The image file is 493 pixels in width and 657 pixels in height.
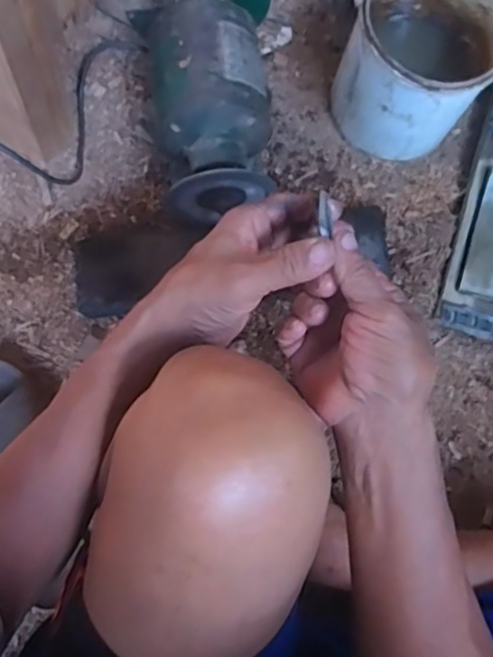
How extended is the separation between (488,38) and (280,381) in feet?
2.008

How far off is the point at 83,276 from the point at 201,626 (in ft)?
1.659

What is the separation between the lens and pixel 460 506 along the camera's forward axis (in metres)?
0.717

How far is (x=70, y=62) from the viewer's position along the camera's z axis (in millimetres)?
830

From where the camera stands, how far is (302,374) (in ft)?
1.383

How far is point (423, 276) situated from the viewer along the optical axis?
762 millimetres

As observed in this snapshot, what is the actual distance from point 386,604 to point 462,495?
39.0cm

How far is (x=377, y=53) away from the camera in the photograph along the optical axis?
2.458 ft

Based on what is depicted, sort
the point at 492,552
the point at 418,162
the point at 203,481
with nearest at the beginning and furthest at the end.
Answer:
the point at 203,481, the point at 492,552, the point at 418,162

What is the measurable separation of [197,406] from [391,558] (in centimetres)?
16.1

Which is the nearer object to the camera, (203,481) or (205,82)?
(203,481)

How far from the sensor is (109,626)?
0.355m

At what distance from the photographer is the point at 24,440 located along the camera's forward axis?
41.4cm

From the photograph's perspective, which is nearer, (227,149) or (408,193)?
(227,149)

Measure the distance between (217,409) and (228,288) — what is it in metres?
0.097

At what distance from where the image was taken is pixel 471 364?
2.469 ft

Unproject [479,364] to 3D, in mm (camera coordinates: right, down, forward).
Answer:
(291, 44, 752)

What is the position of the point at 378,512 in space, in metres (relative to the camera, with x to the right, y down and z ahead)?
(0.081, 0.111, 0.372)

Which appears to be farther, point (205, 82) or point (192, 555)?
point (205, 82)

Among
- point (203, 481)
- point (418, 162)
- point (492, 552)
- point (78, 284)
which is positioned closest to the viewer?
point (203, 481)

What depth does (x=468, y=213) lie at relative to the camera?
30.48 inches

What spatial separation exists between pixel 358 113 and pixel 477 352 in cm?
34.9

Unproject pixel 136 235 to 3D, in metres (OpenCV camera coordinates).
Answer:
(-0.137, -0.118, 0.764)
